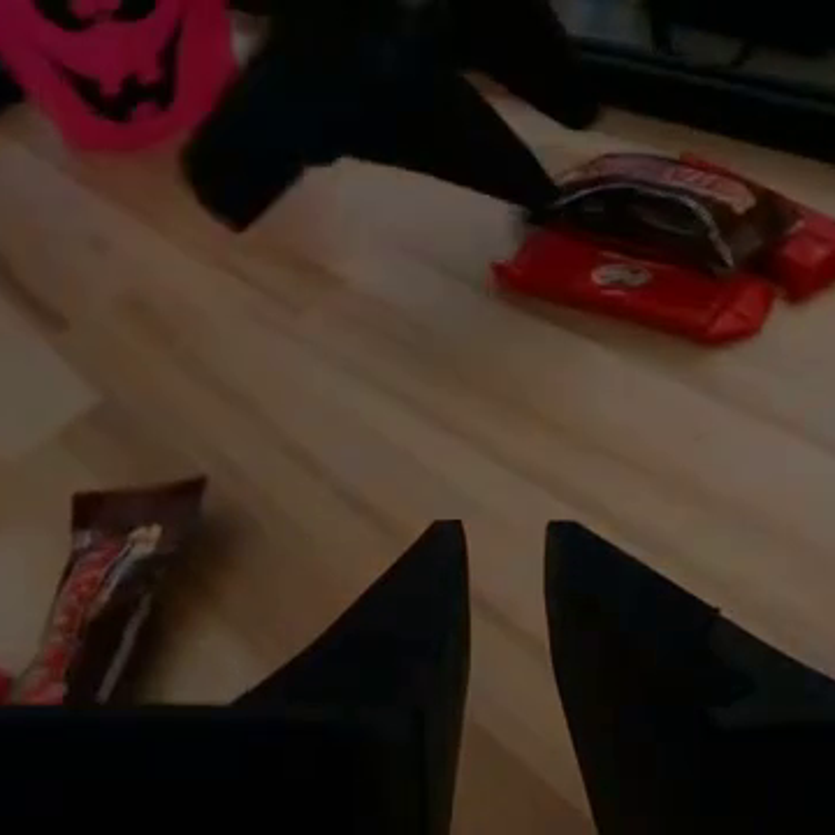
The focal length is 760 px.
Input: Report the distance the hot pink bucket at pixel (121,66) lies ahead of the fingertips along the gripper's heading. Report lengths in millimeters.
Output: 322 millimeters more.
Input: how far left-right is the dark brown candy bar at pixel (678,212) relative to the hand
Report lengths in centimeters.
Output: 6.7 centimeters right to line up with the dark brown candy bar at pixel (678,212).
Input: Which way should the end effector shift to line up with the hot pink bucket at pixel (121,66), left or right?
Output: I'd say left.
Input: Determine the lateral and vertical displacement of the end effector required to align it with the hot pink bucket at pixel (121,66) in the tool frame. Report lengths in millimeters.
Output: The in-plane displacement from the gripper axis to the hot pink bucket at pixel (121,66) amounts to 173 millimeters left and 92 millimeters up.
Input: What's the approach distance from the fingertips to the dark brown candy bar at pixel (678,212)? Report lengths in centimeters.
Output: Close to 16.1 centimeters.
